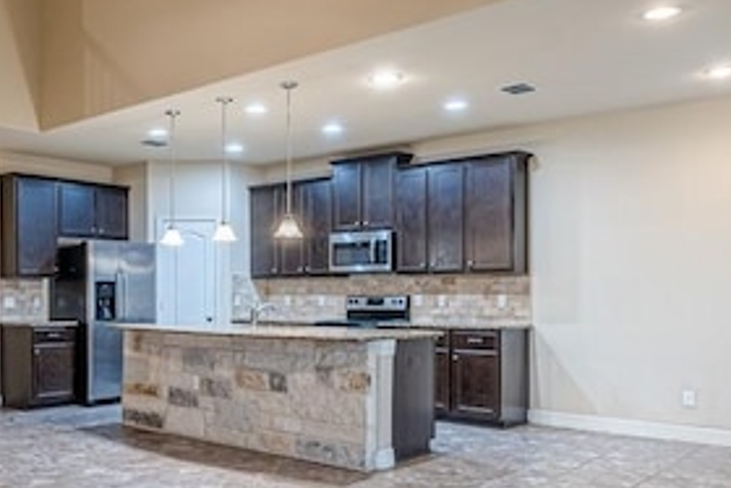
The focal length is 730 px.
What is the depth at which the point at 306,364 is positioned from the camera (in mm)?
5251

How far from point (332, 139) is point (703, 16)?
12.9 ft

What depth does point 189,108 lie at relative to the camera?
6254 mm

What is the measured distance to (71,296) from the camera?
7.87m

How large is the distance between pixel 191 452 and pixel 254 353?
903 millimetres

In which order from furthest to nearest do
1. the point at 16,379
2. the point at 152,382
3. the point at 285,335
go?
the point at 16,379, the point at 152,382, the point at 285,335

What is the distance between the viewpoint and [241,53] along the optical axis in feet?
17.4

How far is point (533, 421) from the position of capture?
725 centimetres

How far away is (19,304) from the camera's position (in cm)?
777

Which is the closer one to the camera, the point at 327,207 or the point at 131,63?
the point at 131,63

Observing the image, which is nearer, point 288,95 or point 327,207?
point 288,95

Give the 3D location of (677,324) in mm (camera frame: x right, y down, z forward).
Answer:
(2515, 712, 6707)

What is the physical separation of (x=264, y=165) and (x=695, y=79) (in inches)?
189

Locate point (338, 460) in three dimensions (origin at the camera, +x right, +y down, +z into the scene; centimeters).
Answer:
(-22, 152, 504)

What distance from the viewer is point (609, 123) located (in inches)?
280

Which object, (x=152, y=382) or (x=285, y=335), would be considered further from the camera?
(x=152, y=382)

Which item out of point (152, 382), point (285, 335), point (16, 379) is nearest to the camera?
point (285, 335)

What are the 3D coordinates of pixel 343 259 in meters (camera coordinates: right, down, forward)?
(-0.31, 0.19, 8.23)

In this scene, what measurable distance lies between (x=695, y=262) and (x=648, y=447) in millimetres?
1588

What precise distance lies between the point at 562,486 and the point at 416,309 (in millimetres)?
3364

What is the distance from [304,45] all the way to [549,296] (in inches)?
144

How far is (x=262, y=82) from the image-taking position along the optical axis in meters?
5.53

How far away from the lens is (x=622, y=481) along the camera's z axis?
5.06 metres
